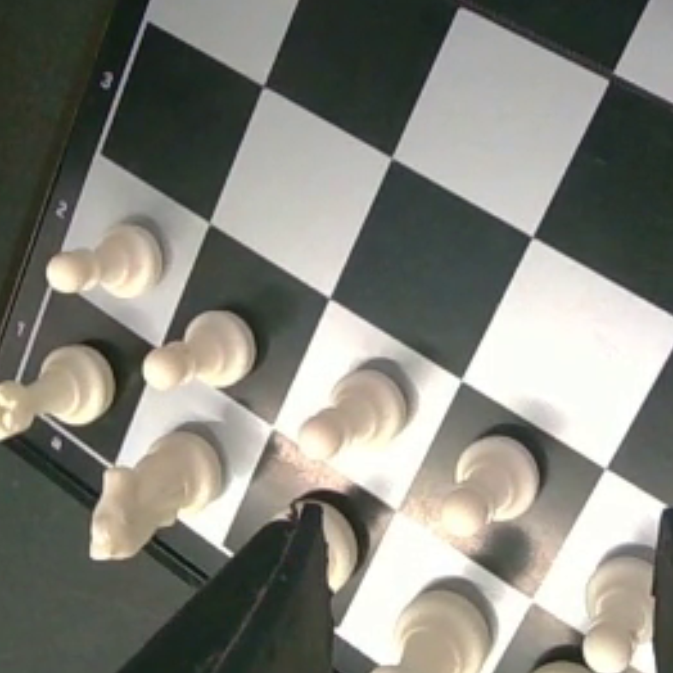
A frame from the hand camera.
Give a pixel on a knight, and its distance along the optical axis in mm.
(x=152, y=489), 200 millimetres
